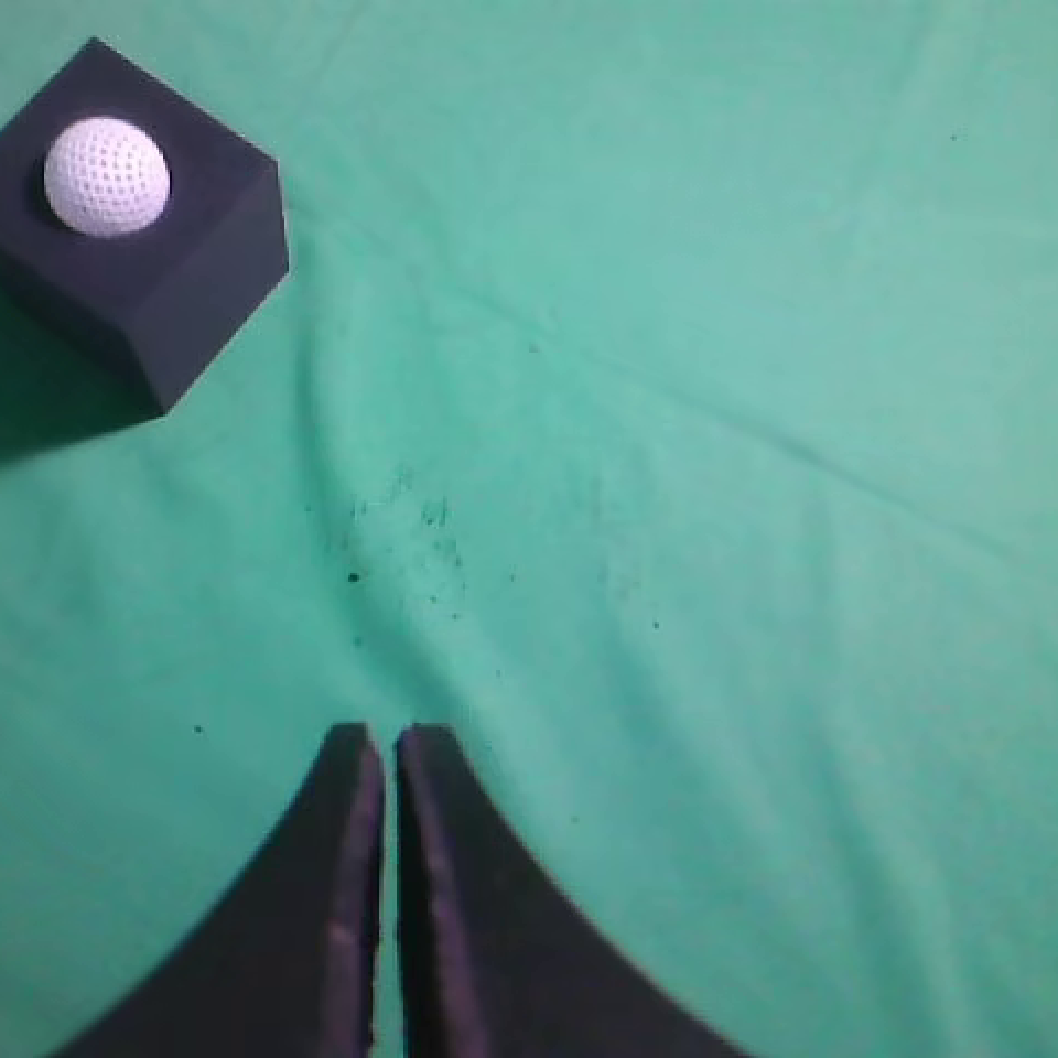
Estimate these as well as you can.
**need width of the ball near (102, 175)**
1.5 in, roughly.

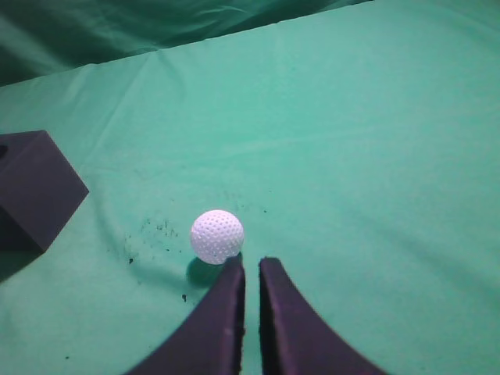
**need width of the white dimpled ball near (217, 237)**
1.5 in, roughly.

